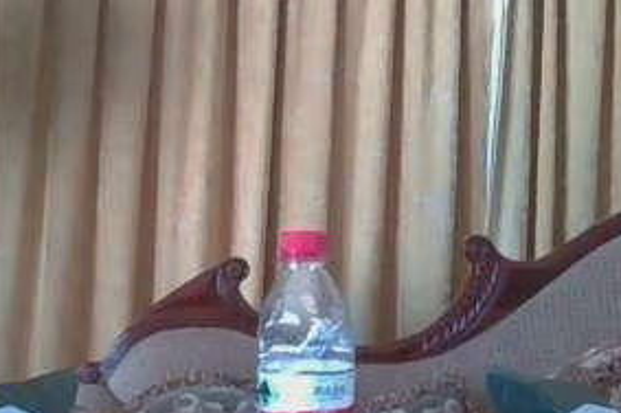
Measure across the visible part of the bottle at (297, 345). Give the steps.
True size ≈ 6.3 cm
Edge pixels: (257, 345), (354, 345)
Size in pixels = 354 - 257 = 97 px
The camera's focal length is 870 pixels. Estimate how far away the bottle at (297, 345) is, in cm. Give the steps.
Depth = focal length × true size / size in pixels = 870 × 6.3 / 97 = 56.5 cm
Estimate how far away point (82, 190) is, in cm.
258.0
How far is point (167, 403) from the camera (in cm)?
171.7
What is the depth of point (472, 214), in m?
2.511
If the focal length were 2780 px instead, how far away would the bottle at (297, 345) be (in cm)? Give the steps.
Depth = focal length × true size / size in pixels = 2780 × 6.3 / 97 = 180.6 cm
